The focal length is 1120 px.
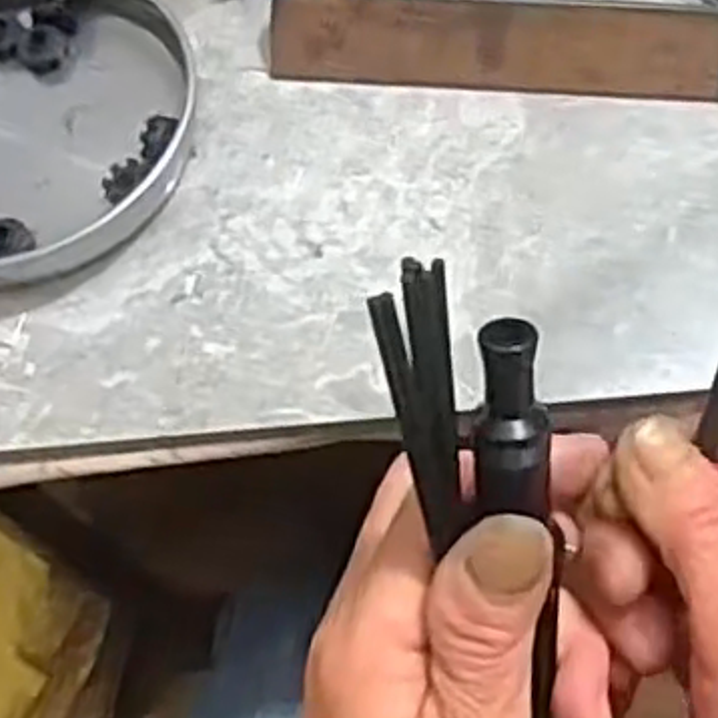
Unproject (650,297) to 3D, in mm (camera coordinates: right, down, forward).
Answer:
(107, -22, 402)

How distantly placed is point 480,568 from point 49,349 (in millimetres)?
225

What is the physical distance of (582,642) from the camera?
0.974 ft

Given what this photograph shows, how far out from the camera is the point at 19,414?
0.41 m

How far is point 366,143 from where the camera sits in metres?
0.44

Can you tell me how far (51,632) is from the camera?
0.87 metres

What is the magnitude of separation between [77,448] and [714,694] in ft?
0.77

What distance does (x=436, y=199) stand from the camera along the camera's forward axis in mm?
427

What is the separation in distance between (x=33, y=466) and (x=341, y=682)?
0.19m

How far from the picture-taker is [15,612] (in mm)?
858

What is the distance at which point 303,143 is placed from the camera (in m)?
0.44

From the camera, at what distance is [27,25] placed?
47.4 cm

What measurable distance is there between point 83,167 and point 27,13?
0.269 ft

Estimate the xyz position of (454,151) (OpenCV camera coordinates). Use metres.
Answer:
(0.038, -0.082, 0.434)

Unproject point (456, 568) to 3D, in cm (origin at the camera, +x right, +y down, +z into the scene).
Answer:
(2.2, 4.5, 25.3)

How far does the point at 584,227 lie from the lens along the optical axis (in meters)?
0.41

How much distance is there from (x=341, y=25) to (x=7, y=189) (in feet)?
0.48

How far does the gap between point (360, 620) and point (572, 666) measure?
64 millimetres
